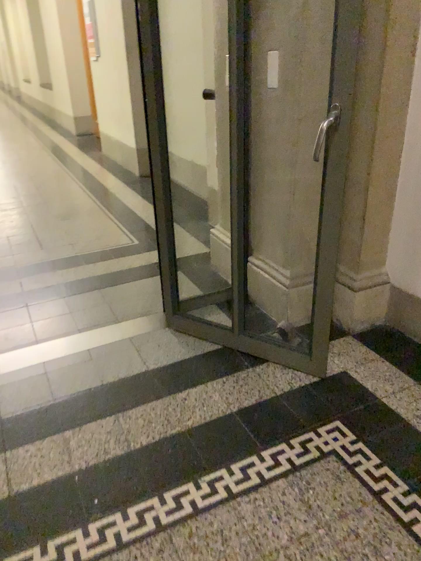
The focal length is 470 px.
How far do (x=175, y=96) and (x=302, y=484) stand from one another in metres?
3.79

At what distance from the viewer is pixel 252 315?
6.78 ft

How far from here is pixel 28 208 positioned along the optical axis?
171 inches

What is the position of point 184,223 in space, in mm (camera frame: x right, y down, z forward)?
(-205, -411, 3764)

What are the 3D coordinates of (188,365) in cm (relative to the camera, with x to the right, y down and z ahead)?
(-9, 41, 206)

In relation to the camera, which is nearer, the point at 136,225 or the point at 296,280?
the point at 296,280

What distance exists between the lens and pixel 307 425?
1.71 meters

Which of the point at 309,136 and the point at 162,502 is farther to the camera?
the point at 309,136

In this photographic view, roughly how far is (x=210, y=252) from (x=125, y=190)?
2339mm

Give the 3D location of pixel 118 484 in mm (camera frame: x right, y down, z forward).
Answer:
(-292, 674, 1496)

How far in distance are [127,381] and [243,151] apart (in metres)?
1.05

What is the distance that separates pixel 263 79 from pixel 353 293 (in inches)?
41.7

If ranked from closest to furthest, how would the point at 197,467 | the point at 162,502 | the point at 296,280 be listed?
1. the point at 162,502
2. the point at 197,467
3. the point at 296,280

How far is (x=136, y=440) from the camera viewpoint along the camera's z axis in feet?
5.48

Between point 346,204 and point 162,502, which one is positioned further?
point 346,204

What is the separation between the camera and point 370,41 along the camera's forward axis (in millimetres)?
1852

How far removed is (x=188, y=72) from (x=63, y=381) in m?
3.25

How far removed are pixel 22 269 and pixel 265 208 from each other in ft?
5.76

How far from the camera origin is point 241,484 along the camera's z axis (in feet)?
4.85

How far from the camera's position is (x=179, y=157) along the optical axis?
463 cm

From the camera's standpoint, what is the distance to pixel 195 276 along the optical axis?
9.34ft

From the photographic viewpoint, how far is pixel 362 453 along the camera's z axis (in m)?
1.58

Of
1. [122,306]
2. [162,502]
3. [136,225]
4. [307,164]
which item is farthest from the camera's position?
[136,225]
